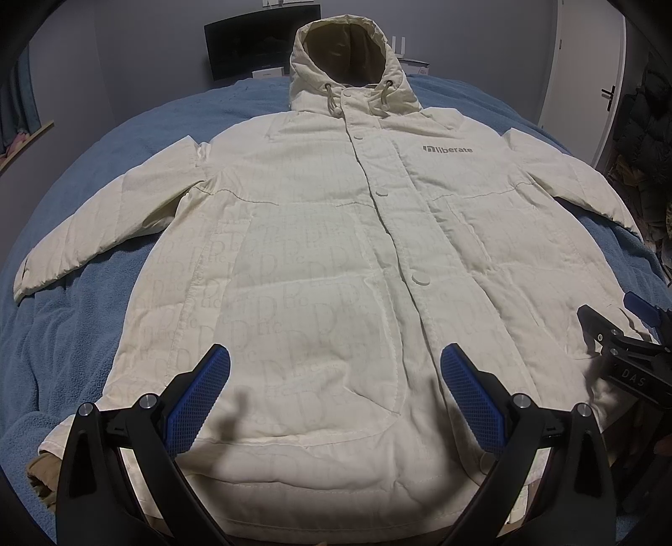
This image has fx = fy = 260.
Q1. Checking: how far is point [455, 395] from point [389, 483]? [metres] Reply in plain English.
A1. From point [455, 395] to point [389, 483] it is 0.057 m.

Q2. Checking: how far is point [217, 452] from point [307, 171]? [metres] Reply in plain English.
A2. From point [217, 452] to point [307, 171] it is 0.317 m.

Q3. Checking: how far is point [486, 299] from point [264, 177]? [metres] Reply in plain English.
A3. From point [486, 299] to point [264, 177] it is 0.287 m.

Q4. Please tell me whether point [455, 395] or point [264, 177] is farther from the camera. Reply in plain English.
A4. Comparing point [264, 177] and point [455, 395], the more distant object is point [264, 177].

Q5. How far away from the viewer does point [152, 94] sit? [metres] Reply in plain English.
A5. Along the camera's viewing axis, point [152, 94] is 1.196 m out.

